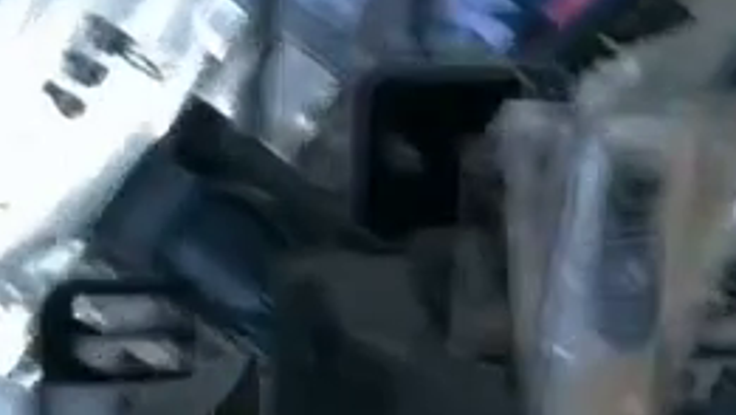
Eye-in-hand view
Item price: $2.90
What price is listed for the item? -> The item is listed at $2.90.
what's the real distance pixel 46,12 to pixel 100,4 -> It's about 0.26 m.
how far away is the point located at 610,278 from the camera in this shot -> About 0.10 m.
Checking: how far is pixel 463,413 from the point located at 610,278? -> Approximately 0.04 m.
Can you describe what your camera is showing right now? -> The view is blurry and crowded with dark, hard-to-identify shapes. There is a bright white area at the upper left with a few small dark marks, and a pale, shiny, translucent-looking item on the right. A dark frame-like shape with rounded corners sits near the middle.
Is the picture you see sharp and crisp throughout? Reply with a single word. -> No
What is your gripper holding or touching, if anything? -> Too blurry to tell
